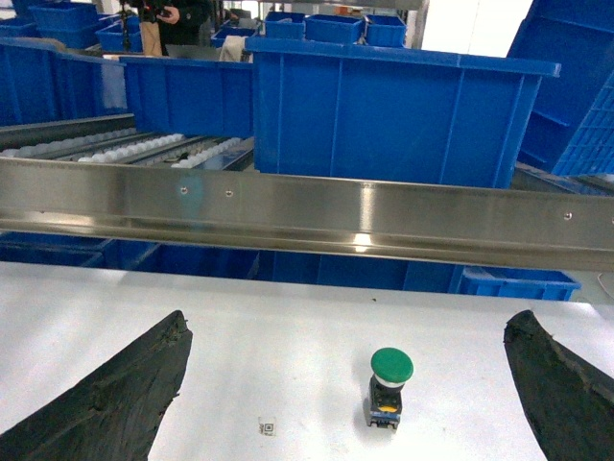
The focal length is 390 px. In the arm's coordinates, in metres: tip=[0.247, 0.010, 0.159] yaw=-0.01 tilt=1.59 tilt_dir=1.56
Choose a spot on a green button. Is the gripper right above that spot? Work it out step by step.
Green button: at (389, 387)
Going straight down, the gripper lands: below the picture
Offset right in the picture ≈ 0.059 m
Offset up in the picture ≈ 0.154 m
Picture right, in the arm's axes = (cos(yaw), sin(yaw)) = (cos(-0.01), sin(-0.01)) = (1.000, -0.010)
Picture up, in the arm's axes = (-sin(yaw), cos(yaw)) = (0.010, 1.000)
Move = offset right * picture right + offset up * picture up = 0.059 * (1.000, -0.010) + 0.154 * (0.010, 1.000) = (0.061, 0.153) m
Target = tip + move = (0.247, 0.010) + (0.061, 0.153) = (0.308, 0.163) m
Distance to move = sqrt(0.061^2 + 0.153^2) = 0.165 m
Lined up (within 0.02 m)? 0.165 >= 0.02, so no
